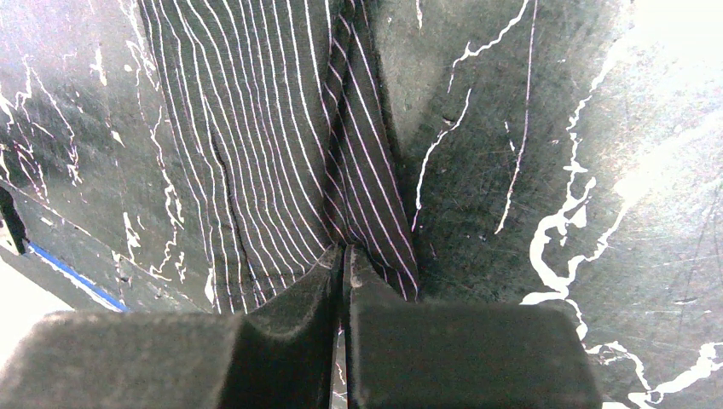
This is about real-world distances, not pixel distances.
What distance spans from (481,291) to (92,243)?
0.875 feet

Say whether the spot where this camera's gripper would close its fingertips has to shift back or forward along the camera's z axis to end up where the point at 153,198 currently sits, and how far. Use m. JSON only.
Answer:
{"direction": "forward", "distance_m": 0.051}

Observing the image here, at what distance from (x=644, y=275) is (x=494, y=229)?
0.146 feet

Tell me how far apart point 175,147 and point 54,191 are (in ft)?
0.46

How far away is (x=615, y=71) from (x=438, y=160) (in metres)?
0.05

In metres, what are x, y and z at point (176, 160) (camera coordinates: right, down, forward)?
(-0.089, -0.023, 0.177)

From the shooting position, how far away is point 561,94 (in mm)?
97

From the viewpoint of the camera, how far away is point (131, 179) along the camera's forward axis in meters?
0.20

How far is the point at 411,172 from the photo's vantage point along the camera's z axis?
0.415 ft

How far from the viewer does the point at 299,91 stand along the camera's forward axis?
0.13 meters

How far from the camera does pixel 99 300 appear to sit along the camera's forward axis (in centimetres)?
29.9

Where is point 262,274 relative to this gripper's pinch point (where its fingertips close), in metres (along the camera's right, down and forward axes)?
(-0.044, 0.017, 0.042)

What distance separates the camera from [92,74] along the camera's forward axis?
0.569 ft

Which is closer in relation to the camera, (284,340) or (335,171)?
(284,340)

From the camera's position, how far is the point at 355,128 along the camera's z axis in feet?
0.41

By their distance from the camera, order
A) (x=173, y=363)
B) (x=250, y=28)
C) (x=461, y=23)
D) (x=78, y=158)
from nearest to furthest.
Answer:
(x=173, y=363), (x=461, y=23), (x=250, y=28), (x=78, y=158)

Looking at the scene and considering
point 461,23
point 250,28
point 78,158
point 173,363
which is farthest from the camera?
point 78,158

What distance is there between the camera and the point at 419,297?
0.496ft

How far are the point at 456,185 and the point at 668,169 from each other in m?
0.06

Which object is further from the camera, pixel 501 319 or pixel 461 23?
pixel 461 23

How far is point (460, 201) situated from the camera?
124mm

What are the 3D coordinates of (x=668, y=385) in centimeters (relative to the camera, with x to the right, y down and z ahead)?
(10.3, 6.0, 12.3)

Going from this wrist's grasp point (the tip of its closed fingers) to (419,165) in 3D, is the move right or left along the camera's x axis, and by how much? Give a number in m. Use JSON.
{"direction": "right", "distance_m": 0.027}

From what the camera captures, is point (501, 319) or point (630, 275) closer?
point (501, 319)

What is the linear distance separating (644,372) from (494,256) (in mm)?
64

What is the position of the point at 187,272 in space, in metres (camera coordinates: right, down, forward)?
(-0.105, 0.038, 0.221)

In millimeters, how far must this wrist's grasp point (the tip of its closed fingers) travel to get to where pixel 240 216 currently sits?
59
